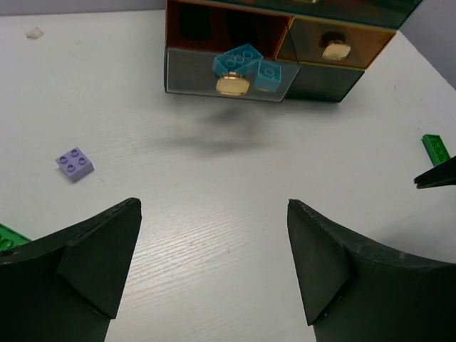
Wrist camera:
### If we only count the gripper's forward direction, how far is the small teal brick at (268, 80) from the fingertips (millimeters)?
232

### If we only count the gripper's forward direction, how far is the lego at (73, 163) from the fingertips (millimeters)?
152

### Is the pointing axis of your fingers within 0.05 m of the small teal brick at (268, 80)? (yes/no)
no

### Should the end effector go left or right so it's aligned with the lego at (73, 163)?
left

